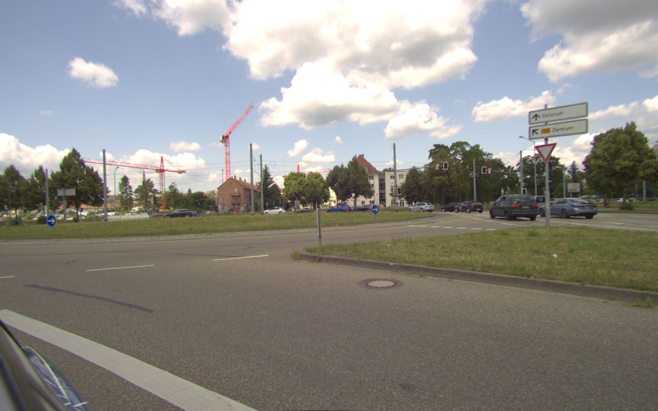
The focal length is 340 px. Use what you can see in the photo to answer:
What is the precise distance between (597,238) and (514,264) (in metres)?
5.05

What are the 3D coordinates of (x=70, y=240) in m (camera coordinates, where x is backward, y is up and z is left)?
(-16.12, -1.65, 11.95)

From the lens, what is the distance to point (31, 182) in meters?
72.3

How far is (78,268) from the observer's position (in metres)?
8.55

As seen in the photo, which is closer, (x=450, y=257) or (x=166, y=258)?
(x=450, y=257)

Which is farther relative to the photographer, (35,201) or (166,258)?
(35,201)

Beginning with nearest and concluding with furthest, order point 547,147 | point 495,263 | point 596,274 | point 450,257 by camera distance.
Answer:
point 596,274
point 495,263
point 450,257
point 547,147

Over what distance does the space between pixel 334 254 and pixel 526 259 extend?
156 inches

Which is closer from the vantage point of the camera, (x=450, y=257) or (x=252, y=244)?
(x=450, y=257)

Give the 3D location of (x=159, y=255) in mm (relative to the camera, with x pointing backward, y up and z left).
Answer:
(-10512, -1529, 5046)

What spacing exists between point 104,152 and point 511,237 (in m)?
45.1

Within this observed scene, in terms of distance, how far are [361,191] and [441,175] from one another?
17414mm

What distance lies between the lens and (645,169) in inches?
1360

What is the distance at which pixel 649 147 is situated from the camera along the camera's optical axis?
116 ft

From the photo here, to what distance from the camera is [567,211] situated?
23.9 meters

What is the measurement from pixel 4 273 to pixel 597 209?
29256 millimetres

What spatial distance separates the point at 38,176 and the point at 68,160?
9.71m

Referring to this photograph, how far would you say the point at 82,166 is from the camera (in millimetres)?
72336

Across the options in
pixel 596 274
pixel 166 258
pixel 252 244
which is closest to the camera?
pixel 596 274

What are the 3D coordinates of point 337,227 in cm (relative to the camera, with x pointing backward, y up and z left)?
(-1833, -123, -75)

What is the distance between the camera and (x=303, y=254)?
8.60 metres

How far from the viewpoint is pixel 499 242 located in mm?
8962

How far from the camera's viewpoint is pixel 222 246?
1227cm
